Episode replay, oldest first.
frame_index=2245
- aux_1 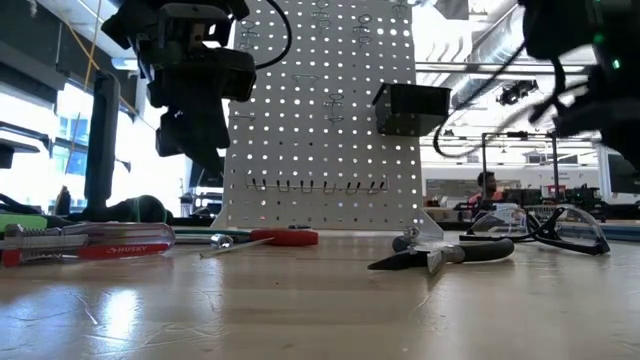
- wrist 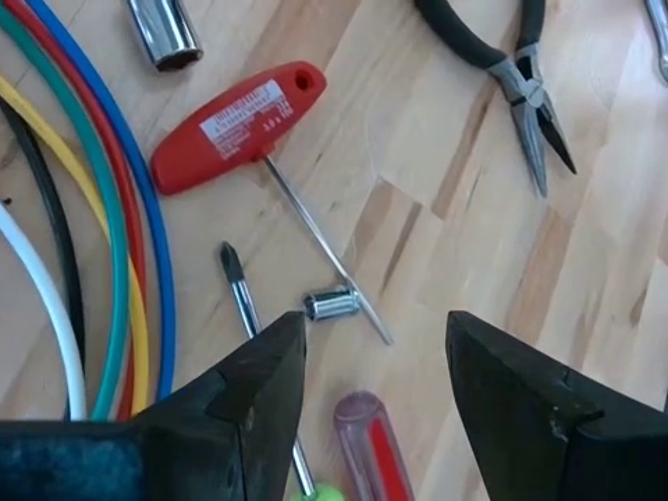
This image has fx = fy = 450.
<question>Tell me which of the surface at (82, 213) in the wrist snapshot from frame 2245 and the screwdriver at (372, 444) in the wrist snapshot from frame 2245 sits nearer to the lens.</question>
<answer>surface at (82, 213) in the wrist snapshot from frame 2245</answer>
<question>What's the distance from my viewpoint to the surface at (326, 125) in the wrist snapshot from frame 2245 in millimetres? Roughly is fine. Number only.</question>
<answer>195</answer>
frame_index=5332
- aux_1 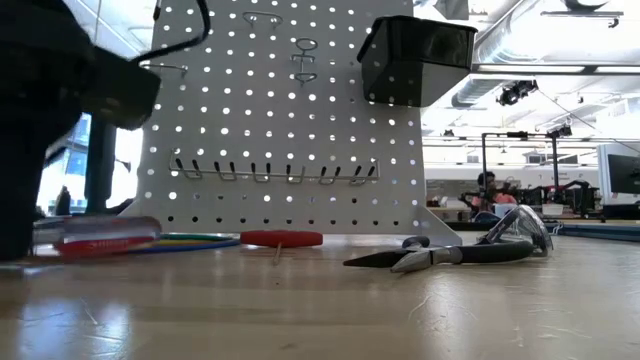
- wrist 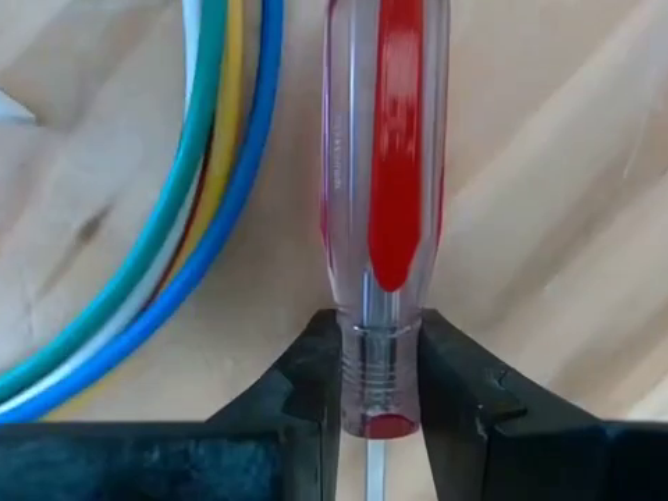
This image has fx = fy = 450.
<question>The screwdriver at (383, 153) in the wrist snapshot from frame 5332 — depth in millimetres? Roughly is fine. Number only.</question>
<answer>77</answer>
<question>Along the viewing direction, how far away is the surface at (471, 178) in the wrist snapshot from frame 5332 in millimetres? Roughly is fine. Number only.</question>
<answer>109</answer>
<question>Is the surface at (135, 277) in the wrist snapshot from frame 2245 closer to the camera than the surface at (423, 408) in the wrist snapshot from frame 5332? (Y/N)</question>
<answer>N</answer>
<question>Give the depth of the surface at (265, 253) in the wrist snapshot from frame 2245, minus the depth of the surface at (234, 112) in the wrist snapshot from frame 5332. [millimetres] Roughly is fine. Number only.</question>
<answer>90</answer>
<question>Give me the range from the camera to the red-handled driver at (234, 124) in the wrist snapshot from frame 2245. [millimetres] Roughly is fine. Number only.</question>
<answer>162</answer>
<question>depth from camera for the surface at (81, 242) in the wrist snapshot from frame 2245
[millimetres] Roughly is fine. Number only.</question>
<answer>152</answer>
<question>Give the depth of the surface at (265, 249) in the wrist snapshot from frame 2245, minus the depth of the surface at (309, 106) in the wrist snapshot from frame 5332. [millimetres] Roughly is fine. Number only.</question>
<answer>82</answer>
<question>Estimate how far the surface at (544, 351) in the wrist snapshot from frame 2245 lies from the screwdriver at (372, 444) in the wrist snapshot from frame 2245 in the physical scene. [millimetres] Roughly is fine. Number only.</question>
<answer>133</answer>
